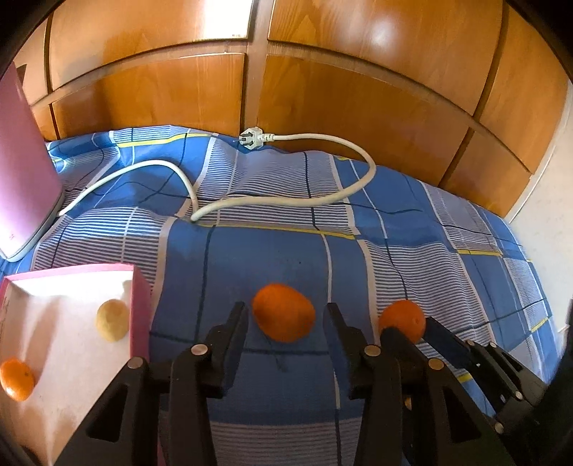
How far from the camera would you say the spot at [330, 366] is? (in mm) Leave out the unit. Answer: 136
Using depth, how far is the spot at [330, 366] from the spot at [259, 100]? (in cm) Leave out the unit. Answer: 31.2
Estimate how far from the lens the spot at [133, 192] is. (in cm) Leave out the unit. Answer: 18.5
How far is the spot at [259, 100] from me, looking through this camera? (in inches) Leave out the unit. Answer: 9.8
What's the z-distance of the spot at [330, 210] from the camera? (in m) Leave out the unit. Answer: 0.227
